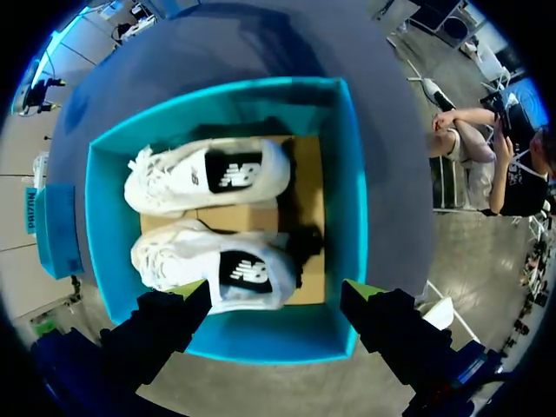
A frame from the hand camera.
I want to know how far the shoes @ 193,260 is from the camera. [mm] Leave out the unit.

186

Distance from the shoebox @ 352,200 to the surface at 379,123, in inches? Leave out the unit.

8.8

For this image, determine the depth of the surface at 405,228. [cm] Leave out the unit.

27.9

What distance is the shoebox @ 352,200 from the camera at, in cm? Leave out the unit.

16.2

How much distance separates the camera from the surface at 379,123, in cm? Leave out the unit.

27.2

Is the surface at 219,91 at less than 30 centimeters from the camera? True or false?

True

